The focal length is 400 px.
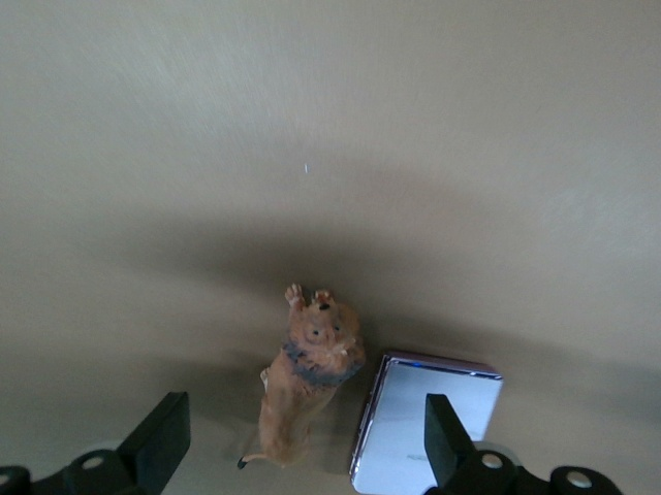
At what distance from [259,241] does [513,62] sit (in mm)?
164

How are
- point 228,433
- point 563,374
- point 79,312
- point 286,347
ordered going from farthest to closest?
point 563,374 → point 228,433 → point 79,312 → point 286,347

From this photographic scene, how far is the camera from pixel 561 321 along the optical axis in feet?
0.813

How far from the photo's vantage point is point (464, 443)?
4.54 inches

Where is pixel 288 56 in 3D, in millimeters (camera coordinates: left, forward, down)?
(22, 193, -95)

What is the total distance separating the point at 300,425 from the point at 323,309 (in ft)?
0.219

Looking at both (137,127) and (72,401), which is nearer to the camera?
(137,127)

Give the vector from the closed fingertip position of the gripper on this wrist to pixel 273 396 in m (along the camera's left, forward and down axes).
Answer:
(0.018, 0.021, 0.005)

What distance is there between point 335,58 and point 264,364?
0.166 metres

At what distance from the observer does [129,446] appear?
0.378ft

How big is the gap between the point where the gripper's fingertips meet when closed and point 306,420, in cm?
2.8

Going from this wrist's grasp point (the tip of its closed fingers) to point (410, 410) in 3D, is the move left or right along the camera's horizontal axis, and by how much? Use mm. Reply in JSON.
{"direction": "right", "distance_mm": 55}

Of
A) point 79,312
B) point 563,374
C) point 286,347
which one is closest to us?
point 286,347

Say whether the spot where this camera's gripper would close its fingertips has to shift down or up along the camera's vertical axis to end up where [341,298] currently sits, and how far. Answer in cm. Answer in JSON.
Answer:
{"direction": "up", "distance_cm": 3.6}

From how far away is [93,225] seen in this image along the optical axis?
196 millimetres

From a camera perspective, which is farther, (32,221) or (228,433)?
(228,433)

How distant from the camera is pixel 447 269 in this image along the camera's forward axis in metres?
0.229

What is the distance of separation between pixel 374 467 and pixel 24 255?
221 millimetres

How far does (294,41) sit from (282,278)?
0.119 metres

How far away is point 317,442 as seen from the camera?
240 mm

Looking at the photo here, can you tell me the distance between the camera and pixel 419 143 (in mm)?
211

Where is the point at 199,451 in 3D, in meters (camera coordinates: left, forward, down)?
(0.078, 0.230, 0.116)

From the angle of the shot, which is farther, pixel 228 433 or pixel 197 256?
pixel 228 433

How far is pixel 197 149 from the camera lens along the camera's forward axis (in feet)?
0.644

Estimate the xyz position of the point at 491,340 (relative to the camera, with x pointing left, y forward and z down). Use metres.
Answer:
(-0.096, 0.243, 0.054)

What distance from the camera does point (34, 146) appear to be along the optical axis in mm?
185

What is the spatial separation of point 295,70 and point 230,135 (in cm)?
4.5
